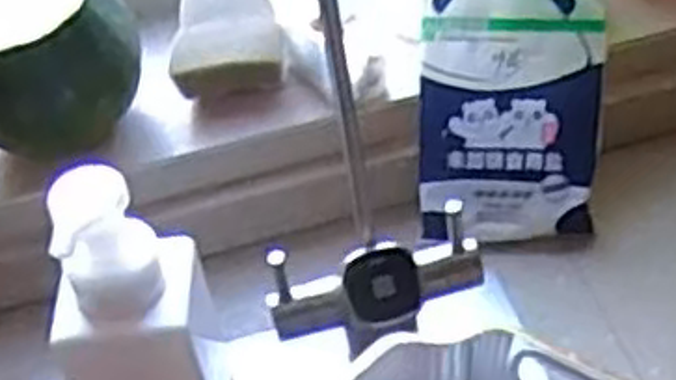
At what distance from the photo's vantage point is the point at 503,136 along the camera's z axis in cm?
70.4

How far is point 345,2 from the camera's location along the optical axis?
730mm

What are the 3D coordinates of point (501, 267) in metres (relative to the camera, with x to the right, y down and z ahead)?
(0.101, 0.048, 0.710)

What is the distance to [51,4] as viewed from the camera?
66.0 centimetres

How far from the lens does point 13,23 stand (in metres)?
0.650

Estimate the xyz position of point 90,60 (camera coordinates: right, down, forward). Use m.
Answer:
(-0.138, -0.072, 0.662)

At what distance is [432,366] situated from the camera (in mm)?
555

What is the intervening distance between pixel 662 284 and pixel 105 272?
33.5 centimetres

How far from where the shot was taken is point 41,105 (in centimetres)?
66.5

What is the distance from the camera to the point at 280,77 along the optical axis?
2.409ft

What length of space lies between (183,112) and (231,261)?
100 millimetres

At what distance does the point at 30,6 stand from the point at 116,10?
0.159ft

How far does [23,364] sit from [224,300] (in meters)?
0.129

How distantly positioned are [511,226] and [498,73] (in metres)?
0.094

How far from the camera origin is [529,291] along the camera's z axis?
697 mm

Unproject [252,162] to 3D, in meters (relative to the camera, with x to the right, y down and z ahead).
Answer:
(-0.053, -0.017, 0.733)

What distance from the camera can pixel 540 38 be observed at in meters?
0.709

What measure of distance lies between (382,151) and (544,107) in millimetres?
106
